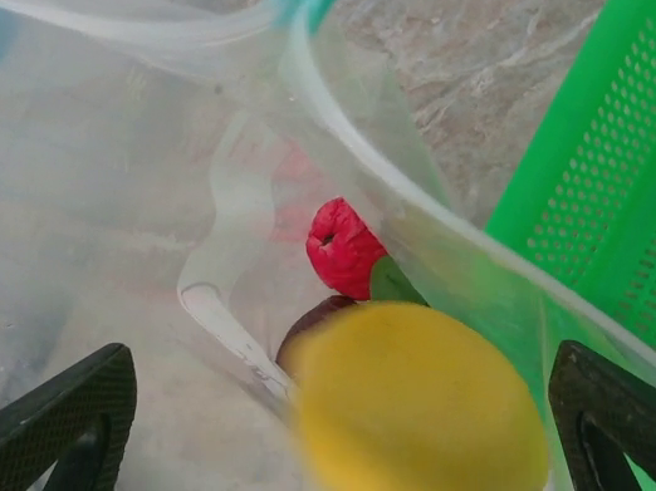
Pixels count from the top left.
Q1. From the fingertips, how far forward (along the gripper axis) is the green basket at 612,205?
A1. about 6.8 inches

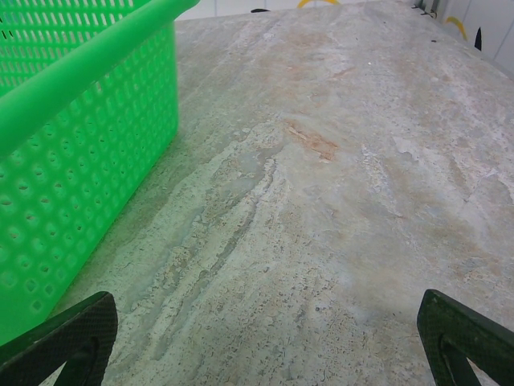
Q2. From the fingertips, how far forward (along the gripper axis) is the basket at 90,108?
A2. about 2.5 inches

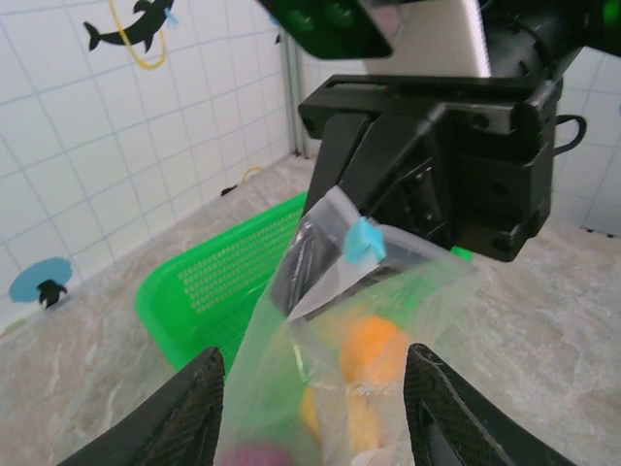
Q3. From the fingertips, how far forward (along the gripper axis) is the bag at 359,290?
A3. about 1.2 inches

